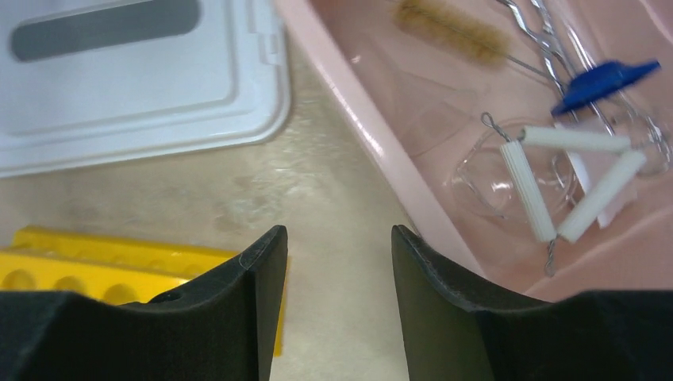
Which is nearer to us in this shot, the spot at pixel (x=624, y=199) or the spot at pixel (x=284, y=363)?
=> spot at pixel (x=624, y=199)
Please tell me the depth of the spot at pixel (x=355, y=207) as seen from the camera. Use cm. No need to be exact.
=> 27
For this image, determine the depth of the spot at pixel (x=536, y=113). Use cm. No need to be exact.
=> 25
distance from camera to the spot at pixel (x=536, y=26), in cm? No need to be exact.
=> 25
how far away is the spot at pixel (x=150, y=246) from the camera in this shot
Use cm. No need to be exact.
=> 28
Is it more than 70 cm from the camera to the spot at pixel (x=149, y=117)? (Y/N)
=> N
